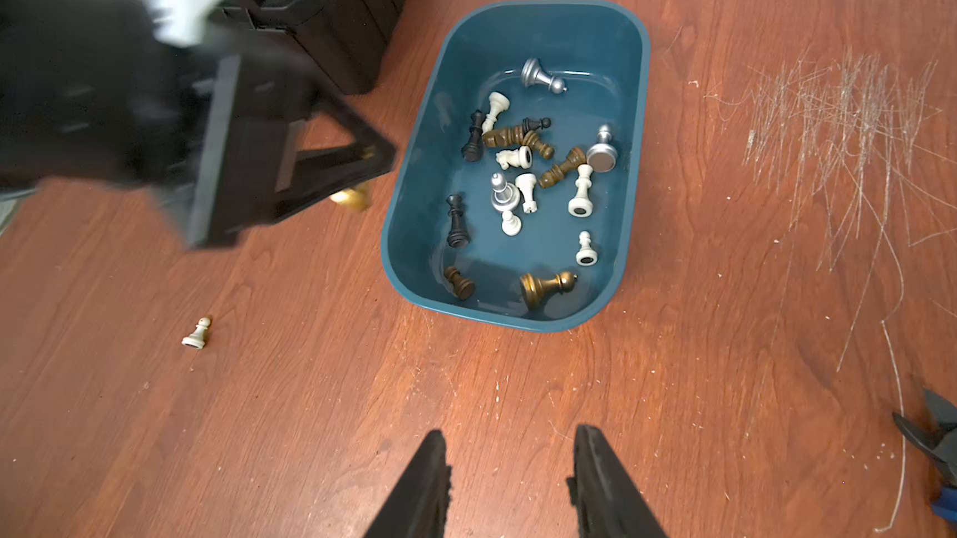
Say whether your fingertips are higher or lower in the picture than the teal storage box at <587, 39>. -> Lower.
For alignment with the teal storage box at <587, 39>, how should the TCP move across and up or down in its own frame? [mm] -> Right by 56 millimeters, then up by 89 millimeters.
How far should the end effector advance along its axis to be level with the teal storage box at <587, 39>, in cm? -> 29.9 centimeters.
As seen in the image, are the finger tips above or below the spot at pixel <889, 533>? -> Above.
